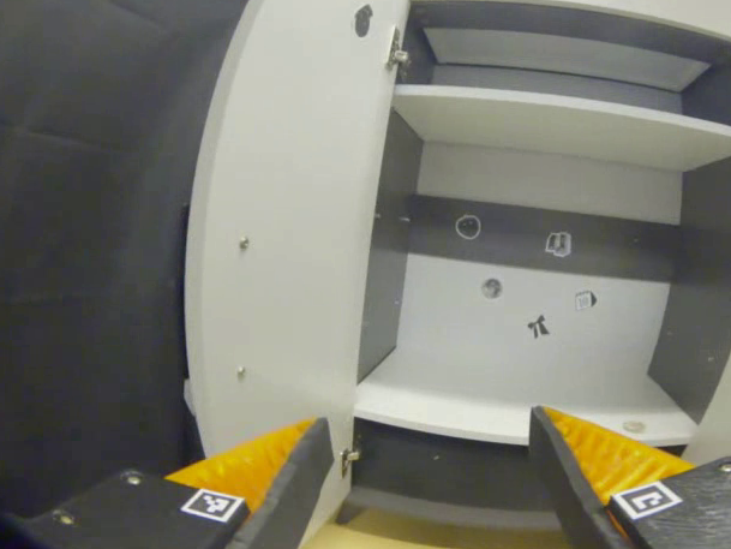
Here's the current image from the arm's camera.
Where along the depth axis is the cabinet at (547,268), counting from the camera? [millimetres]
Around 621 mm.
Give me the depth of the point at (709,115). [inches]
Looks like 14.3 in.
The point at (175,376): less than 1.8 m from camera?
Yes.
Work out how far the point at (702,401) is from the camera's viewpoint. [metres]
It's about 0.344 m away.
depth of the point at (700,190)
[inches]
It's 17.1 in away.
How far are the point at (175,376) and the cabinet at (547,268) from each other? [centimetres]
They're about 99.0 cm apart.
